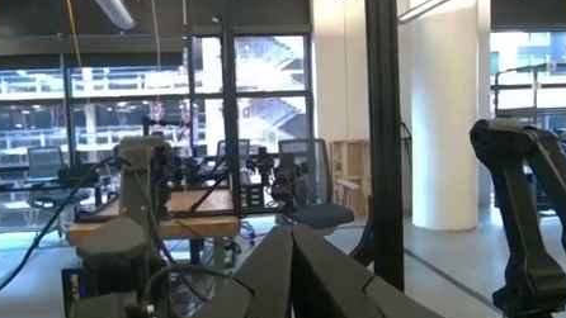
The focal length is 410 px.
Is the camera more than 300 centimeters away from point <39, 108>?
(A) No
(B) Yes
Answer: B
